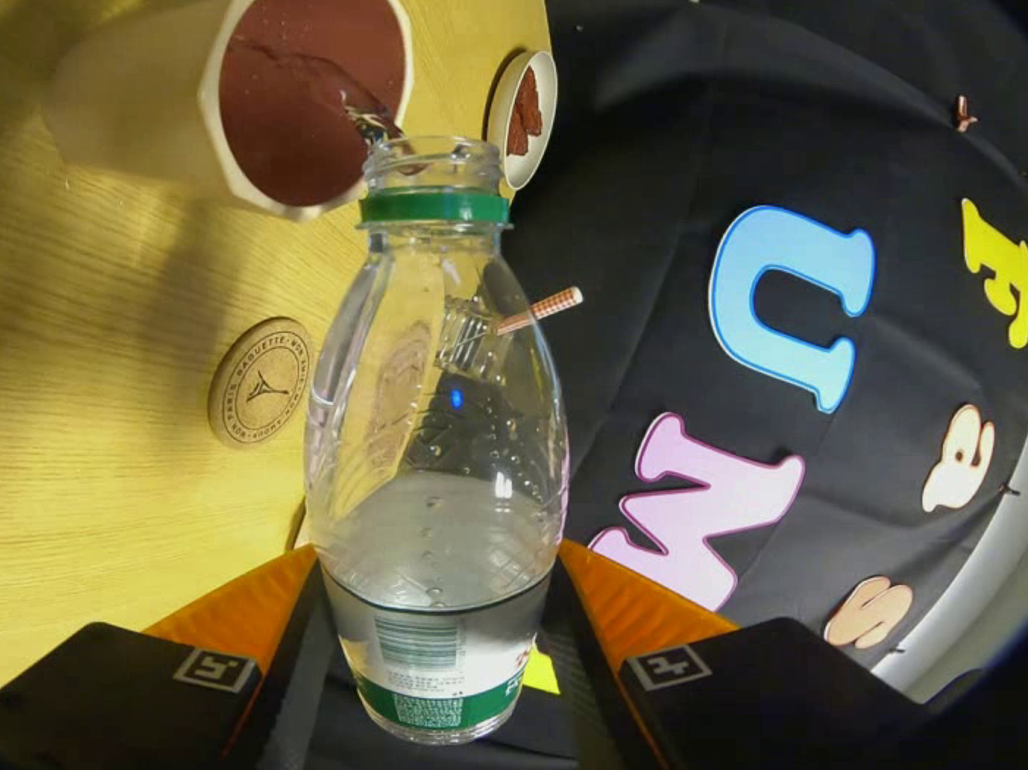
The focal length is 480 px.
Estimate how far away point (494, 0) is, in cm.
36.5
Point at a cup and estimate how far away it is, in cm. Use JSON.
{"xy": [200, 87], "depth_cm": 7.9}
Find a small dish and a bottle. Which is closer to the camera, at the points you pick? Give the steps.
Small dish: at (531, 60), depth ≈ 45.3 cm
Bottle: at (434, 402), depth ≈ 9.2 cm
Compare the depths: 9.2 < 45.3
Answer: bottle
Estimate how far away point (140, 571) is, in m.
0.214
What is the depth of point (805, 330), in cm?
57.3
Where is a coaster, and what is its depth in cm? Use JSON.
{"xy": [258, 387], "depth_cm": 27.6}
